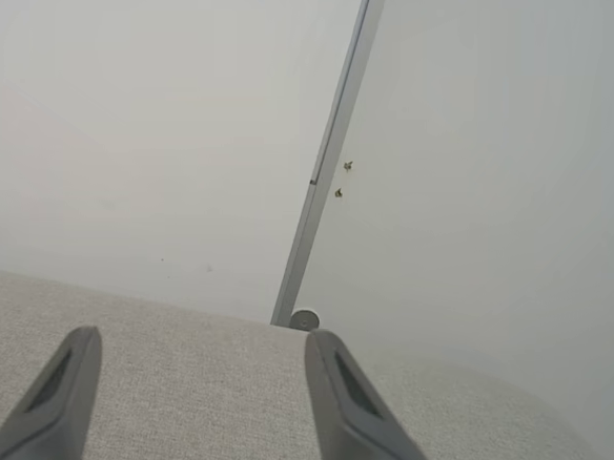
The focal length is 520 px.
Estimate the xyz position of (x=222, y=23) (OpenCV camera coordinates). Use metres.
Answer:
(-0.090, -0.218, 0.555)

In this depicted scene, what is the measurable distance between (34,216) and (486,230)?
0.591m

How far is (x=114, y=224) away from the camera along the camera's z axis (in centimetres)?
62.6

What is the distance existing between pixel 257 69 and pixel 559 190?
0.424m

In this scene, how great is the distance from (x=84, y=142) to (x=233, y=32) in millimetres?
211

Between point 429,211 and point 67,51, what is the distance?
493mm

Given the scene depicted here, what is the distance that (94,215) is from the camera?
2.025 ft

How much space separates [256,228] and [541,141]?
367mm

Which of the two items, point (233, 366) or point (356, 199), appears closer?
point (233, 366)

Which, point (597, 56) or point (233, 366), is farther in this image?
point (597, 56)

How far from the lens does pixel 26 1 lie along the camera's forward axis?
0.516m

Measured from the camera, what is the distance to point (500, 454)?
0.398 m

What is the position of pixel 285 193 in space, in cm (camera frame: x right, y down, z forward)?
(-2.7, -4.3, 64.3)

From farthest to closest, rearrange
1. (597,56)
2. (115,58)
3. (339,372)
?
(597,56) → (115,58) → (339,372)

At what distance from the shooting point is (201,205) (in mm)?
633

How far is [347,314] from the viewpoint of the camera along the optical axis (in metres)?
0.799

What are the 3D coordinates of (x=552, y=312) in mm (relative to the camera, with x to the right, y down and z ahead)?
(341, 119, 818)

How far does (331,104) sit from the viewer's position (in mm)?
607

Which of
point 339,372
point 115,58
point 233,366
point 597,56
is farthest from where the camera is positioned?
point 597,56

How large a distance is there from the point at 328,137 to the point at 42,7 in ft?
1.156

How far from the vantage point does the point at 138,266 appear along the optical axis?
651 mm

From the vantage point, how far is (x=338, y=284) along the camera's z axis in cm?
77.6
